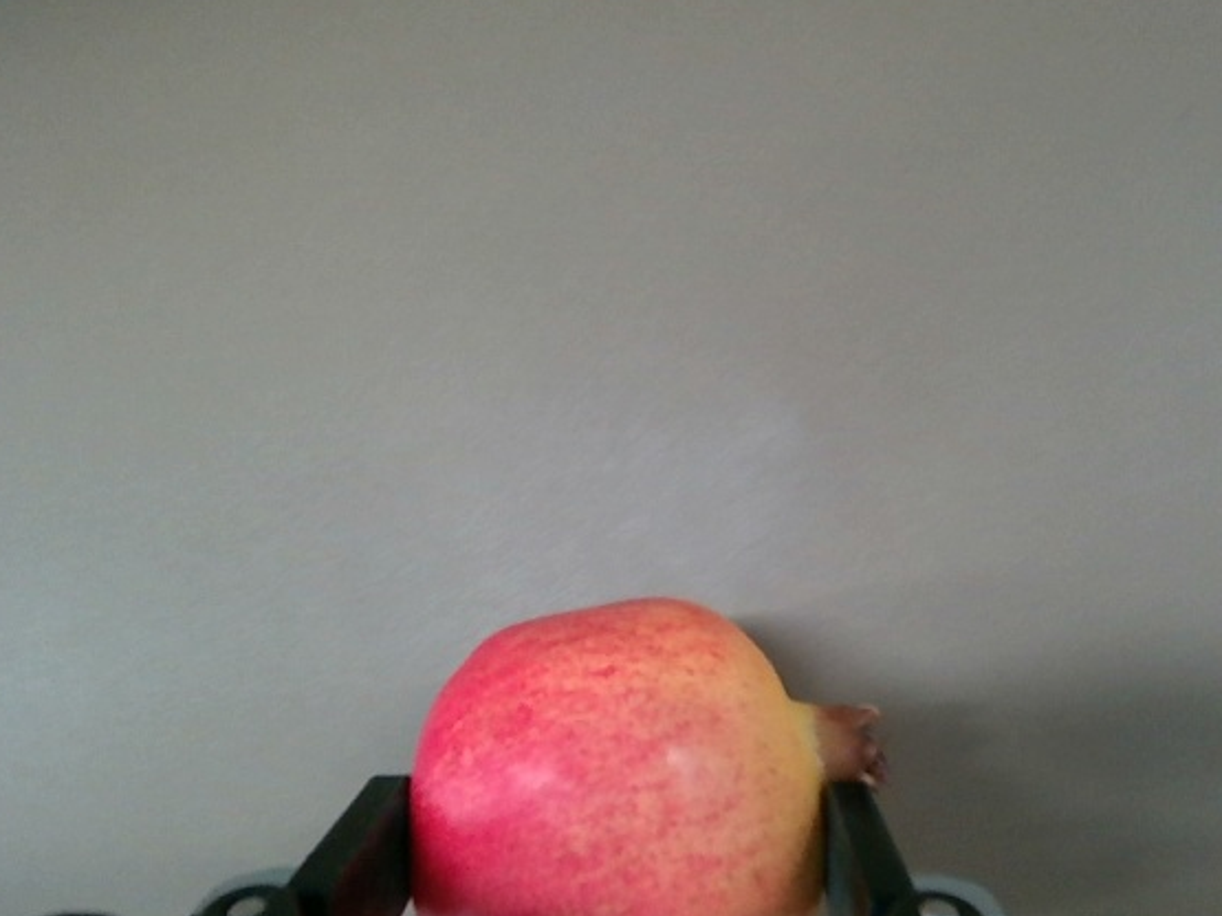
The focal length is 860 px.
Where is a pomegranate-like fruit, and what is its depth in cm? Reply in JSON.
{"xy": [619, 776], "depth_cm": 12.6}
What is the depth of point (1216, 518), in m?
0.193
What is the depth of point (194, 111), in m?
0.259
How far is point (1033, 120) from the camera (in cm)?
21.3
